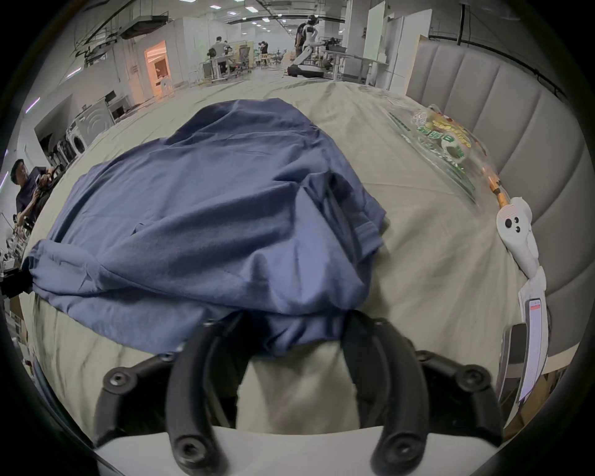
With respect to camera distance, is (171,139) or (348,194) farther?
(171,139)

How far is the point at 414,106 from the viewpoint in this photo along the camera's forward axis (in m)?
0.434

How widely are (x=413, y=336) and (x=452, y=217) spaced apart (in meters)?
0.149

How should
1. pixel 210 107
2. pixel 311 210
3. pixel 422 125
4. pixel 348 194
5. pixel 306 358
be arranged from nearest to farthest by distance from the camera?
pixel 306 358
pixel 311 210
pixel 348 194
pixel 210 107
pixel 422 125

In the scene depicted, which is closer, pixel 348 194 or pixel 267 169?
pixel 348 194

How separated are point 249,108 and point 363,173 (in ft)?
0.633

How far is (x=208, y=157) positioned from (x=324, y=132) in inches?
6.29

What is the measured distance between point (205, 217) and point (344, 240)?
0.334 ft

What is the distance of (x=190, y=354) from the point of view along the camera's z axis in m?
0.055

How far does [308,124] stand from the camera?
0.705ft

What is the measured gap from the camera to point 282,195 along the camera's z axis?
13.4 centimetres

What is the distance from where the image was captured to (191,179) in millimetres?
170

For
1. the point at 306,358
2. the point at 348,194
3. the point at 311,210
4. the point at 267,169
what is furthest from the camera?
the point at 267,169

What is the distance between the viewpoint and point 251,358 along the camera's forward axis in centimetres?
9.6

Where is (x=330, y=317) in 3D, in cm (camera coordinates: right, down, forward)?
(2.1, 5.0, 10.3)

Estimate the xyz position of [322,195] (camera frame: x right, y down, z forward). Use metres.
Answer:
(0.019, -0.034, 0.133)

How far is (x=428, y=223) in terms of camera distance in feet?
0.485

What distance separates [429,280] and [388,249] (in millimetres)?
47

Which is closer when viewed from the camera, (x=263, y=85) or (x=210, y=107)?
(x=210, y=107)

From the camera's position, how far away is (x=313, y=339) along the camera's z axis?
95mm

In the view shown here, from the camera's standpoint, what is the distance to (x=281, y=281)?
0.106 meters

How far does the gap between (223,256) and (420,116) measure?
42.7 cm

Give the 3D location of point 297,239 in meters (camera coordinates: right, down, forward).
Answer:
(0.000, 0.001, 0.122)
